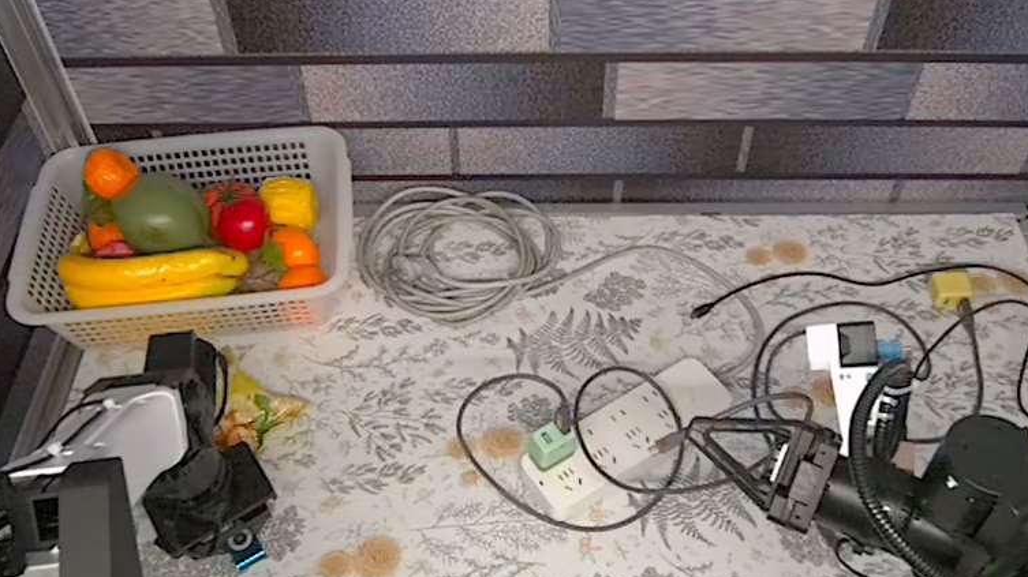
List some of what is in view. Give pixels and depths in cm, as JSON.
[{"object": "orange plastic tangerine", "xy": [112, 172], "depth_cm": 110.7}, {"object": "green plastic mango", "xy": [159, 213], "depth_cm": 110.1}, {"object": "yellow plastic banana", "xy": [100, 278], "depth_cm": 107.4}]
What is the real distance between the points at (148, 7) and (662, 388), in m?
0.68
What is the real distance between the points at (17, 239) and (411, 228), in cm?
42.9
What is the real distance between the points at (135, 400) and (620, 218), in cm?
70.4
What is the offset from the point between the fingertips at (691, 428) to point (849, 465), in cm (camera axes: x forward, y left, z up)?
-5.3, -9.8, -1.8
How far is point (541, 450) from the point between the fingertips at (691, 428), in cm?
25.5
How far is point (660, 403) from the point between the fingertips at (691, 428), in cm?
29.0
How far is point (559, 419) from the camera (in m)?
0.94
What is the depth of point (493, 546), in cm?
95.6
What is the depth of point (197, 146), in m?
1.17
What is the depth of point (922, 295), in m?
1.16
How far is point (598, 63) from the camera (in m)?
1.12
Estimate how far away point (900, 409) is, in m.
0.69
